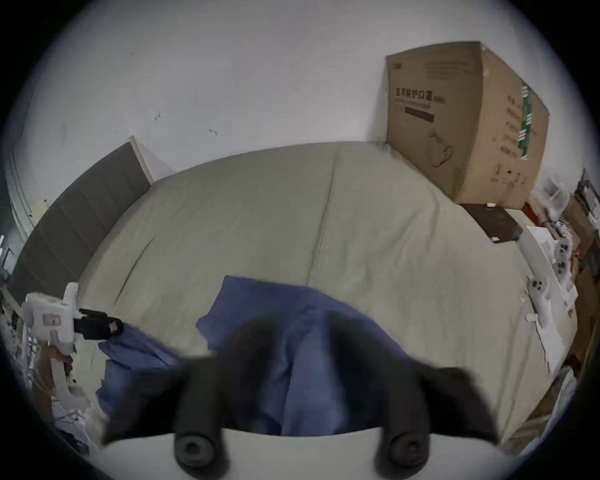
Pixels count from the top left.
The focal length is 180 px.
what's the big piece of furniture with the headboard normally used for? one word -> sleeping
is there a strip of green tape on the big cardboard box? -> yes, on its right side
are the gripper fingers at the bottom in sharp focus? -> No, they're blurry towards the tips while the background is clearer.
quick q: the point at column 197, row 195 farther from cam than the point at column 377, row 216? True or false? -> True.
i need the depth for the point at column 267, row 184
(in cm) No need to be exact. Number only. -> 53
Guess how far the point at column 292, row 308 is from the lens. (in cm) No need to be exact. Number only. -> 24
